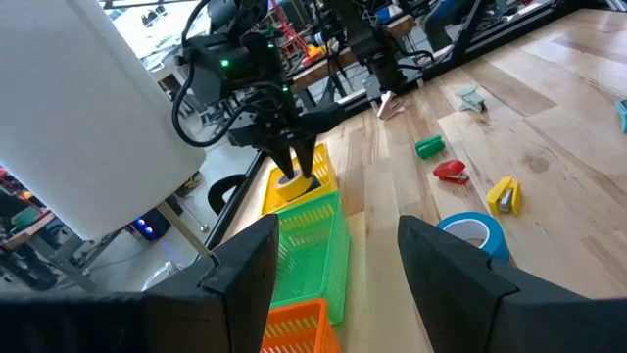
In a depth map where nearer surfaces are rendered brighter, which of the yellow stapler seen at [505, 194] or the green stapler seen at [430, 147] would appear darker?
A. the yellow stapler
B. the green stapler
B. the green stapler
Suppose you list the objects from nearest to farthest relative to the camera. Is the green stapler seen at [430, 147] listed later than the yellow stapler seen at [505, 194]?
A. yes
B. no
A. yes
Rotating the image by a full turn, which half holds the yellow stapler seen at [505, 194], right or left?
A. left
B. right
B. right
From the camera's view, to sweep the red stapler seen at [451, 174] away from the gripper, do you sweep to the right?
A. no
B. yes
B. yes
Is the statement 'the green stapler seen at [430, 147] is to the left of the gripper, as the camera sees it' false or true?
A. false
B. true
A. false
